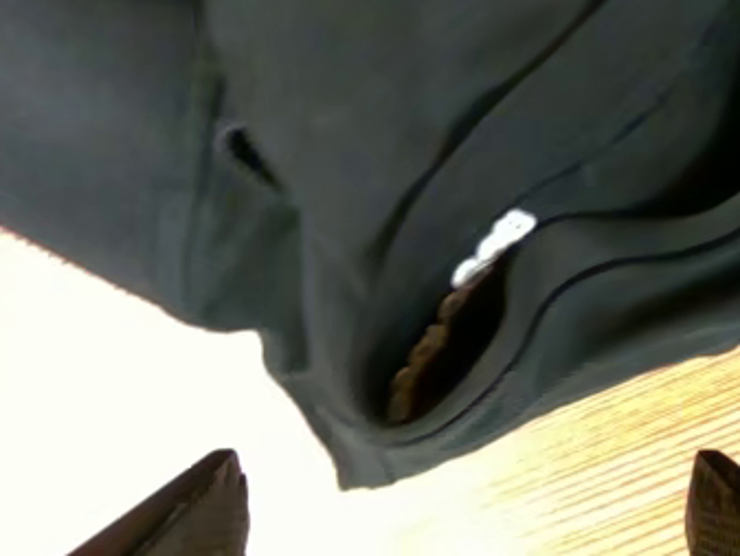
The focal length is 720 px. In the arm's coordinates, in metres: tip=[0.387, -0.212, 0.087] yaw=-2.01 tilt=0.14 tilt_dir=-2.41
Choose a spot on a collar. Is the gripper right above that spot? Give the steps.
Collar: pixel (648, 165)
Where the gripper would land: (428, 215)
Offset right in the image: about 0.053 m
Offset up in the image: about 0.008 m
Image right, in the arm's axes = (cos(yaw), sin(yaw)) = (cos(-2.01), sin(-2.01)) = (-0.425, -0.905)
Image up, in the arm's axes = (-sin(yaw), cos(yaw)) = (0.905, -0.425)
Move = offset right * image right + offset up * image up = 0.053 * (-0.425, -0.905) + 0.008 * (0.905, -0.425) = (-0.015, -0.051) m
New position = tip + move = (0.387, -0.212) + (-0.015, -0.051) = (0.372, -0.263) m
Distance to move = sqrt((-0.015)^2 + (-0.051)^2) = 0.053 m
Lined up (within 0.02 m)? 0.053 >= 0.02, so no
